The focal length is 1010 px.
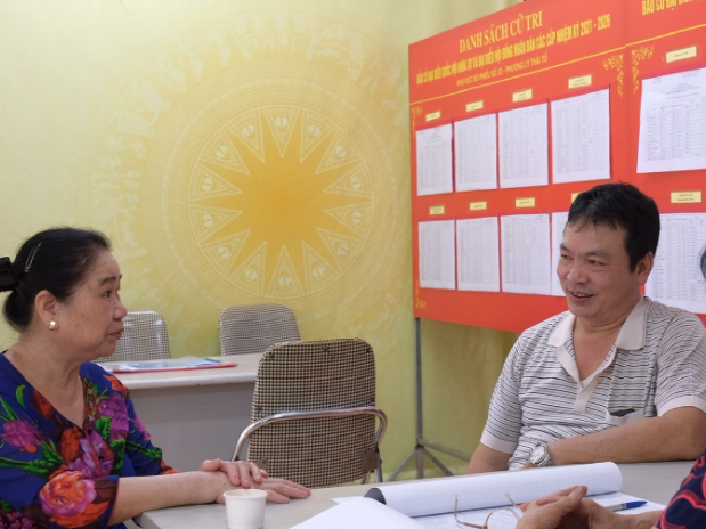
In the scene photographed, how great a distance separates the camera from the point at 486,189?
503 centimetres

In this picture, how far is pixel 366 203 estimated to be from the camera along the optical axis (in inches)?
231

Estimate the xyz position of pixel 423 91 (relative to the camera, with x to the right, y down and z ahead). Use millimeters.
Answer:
(399, -972, 5702)

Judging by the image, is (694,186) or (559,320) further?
(694,186)

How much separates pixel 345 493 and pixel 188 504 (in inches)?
11.8

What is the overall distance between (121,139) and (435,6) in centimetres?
197

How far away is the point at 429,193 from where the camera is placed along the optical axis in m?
5.63

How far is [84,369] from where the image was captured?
2.18m

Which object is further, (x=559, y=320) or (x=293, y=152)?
(x=293, y=152)

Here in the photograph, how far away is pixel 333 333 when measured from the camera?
5.80 metres

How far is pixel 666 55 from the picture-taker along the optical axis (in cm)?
367

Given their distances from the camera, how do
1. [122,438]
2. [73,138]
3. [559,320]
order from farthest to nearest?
1. [73,138]
2. [559,320]
3. [122,438]

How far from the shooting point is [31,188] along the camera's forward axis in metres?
5.22

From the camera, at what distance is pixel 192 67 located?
5.50 meters

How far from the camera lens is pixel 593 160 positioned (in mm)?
4154

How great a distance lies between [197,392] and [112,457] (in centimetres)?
193

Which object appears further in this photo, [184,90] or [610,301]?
[184,90]

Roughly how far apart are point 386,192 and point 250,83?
0.99 metres

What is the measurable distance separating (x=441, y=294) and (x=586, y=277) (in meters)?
3.07

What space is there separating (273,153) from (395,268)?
0.97 m

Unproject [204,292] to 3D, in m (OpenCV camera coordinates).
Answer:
(-0.80, 0.15, 5.55)

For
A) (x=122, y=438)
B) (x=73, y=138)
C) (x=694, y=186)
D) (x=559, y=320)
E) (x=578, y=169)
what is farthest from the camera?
(x=73, y=138)

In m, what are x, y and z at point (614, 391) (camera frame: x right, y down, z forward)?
(0.63, 0.30, 2.38)
